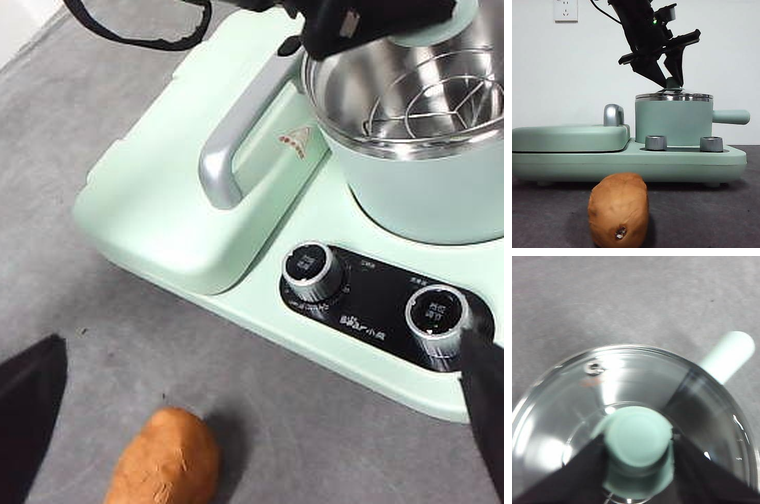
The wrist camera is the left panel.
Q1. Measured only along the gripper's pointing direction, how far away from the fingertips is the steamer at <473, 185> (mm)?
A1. Approximately 198 millimetres.

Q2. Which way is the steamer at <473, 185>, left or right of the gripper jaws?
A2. Right.

